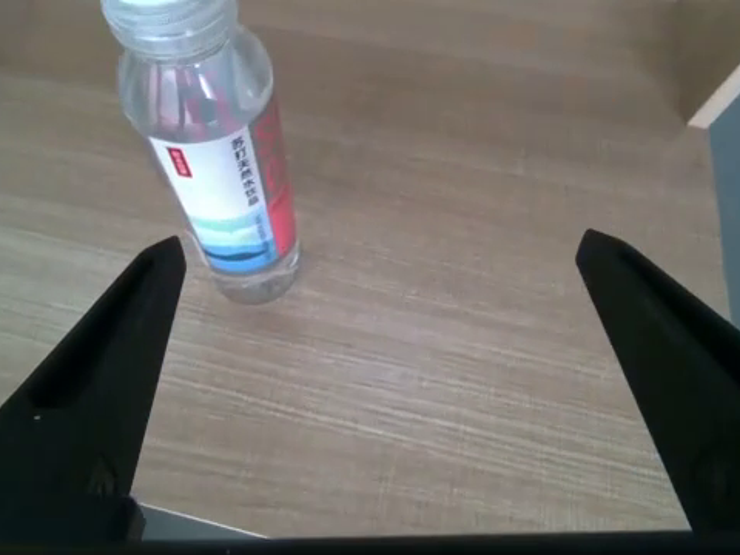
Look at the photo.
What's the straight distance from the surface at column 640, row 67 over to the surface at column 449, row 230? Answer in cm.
About 20.6 cm.

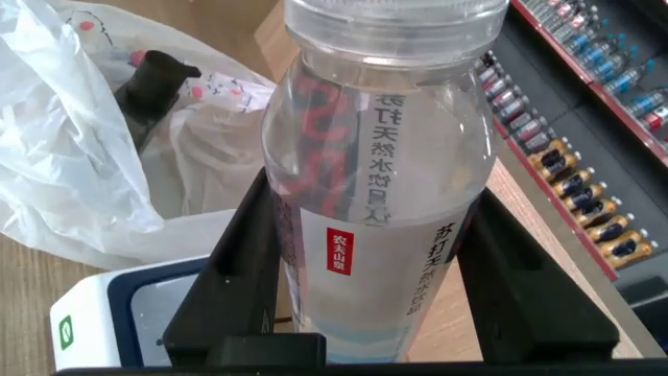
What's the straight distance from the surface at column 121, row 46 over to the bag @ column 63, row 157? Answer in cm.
About 17.2 cm.

